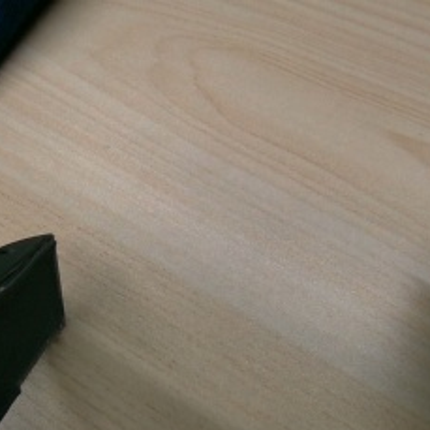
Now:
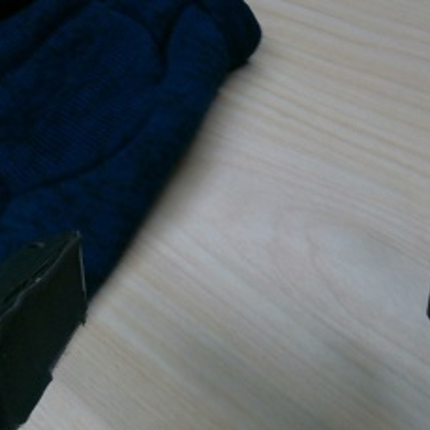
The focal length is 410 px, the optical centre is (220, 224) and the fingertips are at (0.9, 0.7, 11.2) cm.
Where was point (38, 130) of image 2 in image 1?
out of view
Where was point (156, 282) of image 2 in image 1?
[23, 109]
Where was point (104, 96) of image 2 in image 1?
out of view
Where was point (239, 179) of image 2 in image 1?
[119, 15]
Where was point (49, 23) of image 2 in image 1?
out of view
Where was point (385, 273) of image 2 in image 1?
[271, 88]
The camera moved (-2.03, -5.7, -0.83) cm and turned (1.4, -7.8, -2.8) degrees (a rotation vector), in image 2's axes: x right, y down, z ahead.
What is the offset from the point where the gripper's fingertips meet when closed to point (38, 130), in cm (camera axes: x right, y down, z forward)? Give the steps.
Same point in image 1: out of view, so can't triangulate
Estimated depth ≈ 18.0 cm
Right of the camera = (x - centre x) × depth / focal length = (38 - 220) × 18.0 / 410 = -8.0 cm
Down from the camera = (y - centre y) × depth / focal length = (130 - 224) × 18.0 / 410 = -4.1 cm
Offset = (right, down, depth) - fingertips = (-8.0, -4.1, 18.0) - (0.9, 0.7, 11.2) = (-8.9, -4.8, 6.8) cm
Would the fingertips close on that exact spot? no
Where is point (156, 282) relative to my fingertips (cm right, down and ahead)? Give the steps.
Same point in image 1: (23, 109)
Lens distortion: small
With the camera's turn undone = (23, 109) rotated by (-1.4, 7.8, 2.8) degrees = (94, 118)
Parallax in y = 118 - 282 = -164 px
Pixels from centre = 118 - 224 = -106 px
Depth = (focal length × move down - pixels from centre × move ahead) / parallax = (410 × (-5.7) - (-106) × (-0.83)) / (-164) = (-2337 - 87.98) / (-164) = -2424.98 / (-164) = 14.8 cm
Right of the camera = (x - centre x) × depth / focal length = (156 - 220) × 14.8 / 410 = -2.3 cm
Down from the camera = (y - centre y) × depth / focal length = (282 - 224) × 14.8 / 410 = 2.1 cm
Offset = (right, down, depth) - fingertips = (-2.3, 2.1, 14.8) - (0.9, 0.7, 11.2) = (-3.2, 1.4, 3.6) cm
Would the fingertips close on that exact spot? no
